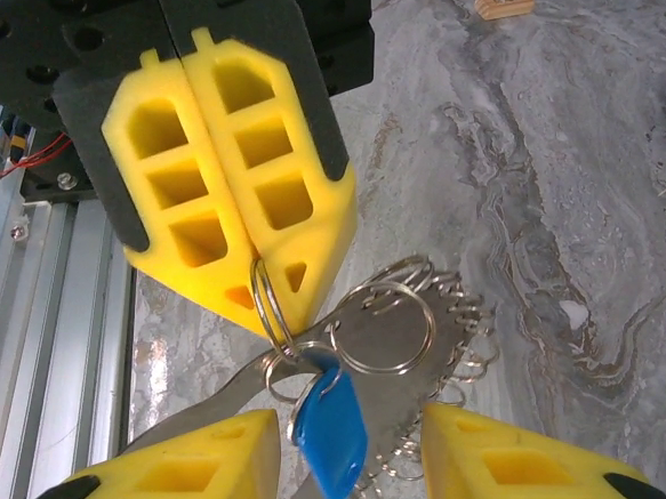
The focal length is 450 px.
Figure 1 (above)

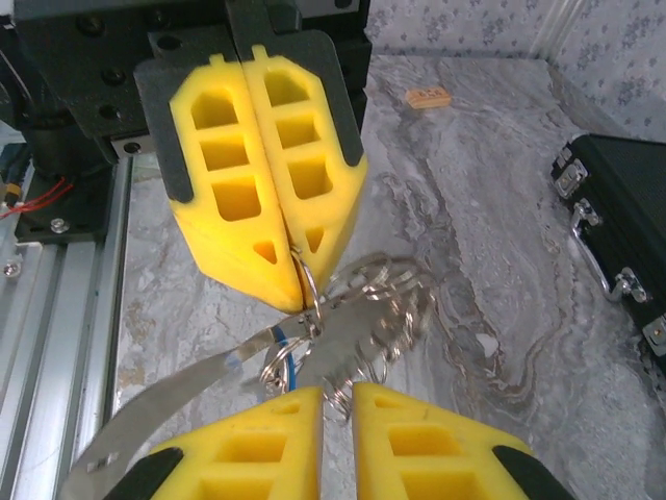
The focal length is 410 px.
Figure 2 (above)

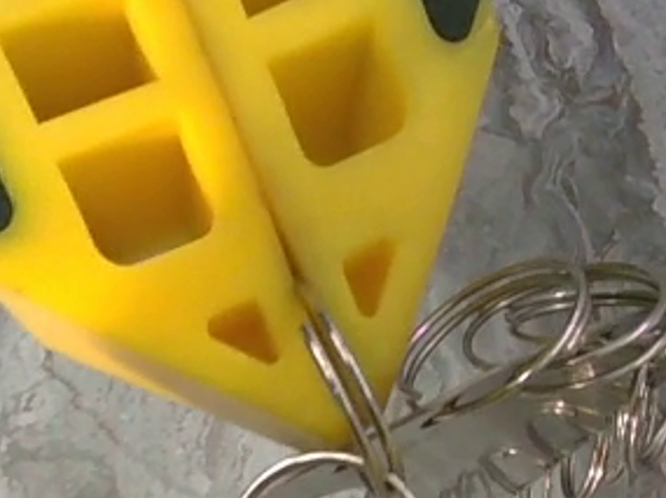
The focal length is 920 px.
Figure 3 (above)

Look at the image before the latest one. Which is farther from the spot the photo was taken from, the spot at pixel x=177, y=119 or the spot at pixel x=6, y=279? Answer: The spot at pixel x=6, y=279
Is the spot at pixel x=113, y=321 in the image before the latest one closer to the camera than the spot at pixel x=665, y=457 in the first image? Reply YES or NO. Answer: NO
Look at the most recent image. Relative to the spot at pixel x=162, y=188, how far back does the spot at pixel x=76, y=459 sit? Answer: 19.1 cm
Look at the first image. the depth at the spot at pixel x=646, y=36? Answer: 49.0 cm
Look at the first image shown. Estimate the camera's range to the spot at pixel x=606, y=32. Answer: 49.2 cm
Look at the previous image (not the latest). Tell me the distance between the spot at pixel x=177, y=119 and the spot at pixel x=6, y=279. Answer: 32.1 cm
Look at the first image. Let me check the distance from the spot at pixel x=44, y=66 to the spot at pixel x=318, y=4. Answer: 6.9 cm
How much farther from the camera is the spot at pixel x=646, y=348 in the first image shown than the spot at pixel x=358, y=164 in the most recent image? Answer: 20.1 cm
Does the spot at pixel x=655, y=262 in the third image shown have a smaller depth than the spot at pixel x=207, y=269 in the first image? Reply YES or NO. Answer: NO
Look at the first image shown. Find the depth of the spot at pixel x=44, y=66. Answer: 10.5 cm
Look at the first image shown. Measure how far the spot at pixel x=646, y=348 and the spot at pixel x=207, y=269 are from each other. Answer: 30.5 cm
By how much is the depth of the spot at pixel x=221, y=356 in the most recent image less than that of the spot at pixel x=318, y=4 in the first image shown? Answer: 4.2 cm
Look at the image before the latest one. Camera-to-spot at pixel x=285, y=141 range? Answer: 10.7 cm
